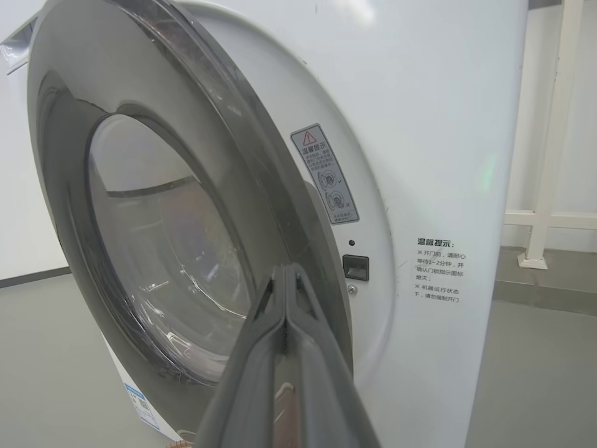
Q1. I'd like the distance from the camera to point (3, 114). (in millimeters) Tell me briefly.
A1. About 1332 mm from the camera.

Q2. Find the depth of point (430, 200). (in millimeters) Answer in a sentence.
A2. It's roughly 223 mm from the lens.

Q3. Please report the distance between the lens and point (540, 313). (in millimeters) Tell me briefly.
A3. Close to 917 mm.

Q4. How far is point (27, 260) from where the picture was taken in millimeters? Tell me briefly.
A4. Estimated at 1569 mm.

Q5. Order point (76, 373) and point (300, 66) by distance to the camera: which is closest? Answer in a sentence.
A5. Point (300, 66) is nearer.

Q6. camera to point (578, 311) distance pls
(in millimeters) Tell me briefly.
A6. Roughly 906 mm from the viewpoint.

